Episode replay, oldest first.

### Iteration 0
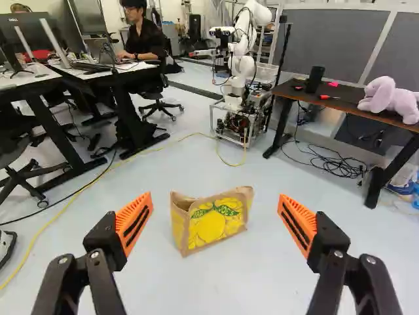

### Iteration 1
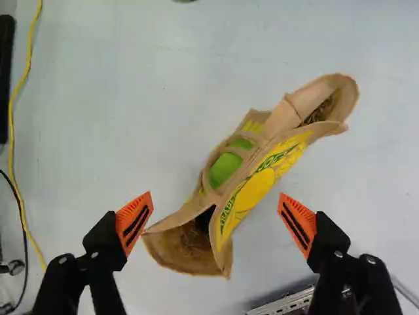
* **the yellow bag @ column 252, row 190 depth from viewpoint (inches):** 17.4
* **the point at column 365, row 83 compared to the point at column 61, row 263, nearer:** point at column 61, row 263
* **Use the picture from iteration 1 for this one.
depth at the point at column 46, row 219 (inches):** 28.5
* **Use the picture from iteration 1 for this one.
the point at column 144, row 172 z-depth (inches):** 24.8
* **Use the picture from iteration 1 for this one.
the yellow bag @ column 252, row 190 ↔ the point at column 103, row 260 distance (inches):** 15.1
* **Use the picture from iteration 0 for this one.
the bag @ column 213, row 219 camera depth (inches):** 36.4
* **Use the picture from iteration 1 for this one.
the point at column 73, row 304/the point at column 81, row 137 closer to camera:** point at column 73, row 304
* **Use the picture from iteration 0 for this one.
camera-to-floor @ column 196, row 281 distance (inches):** 32.2
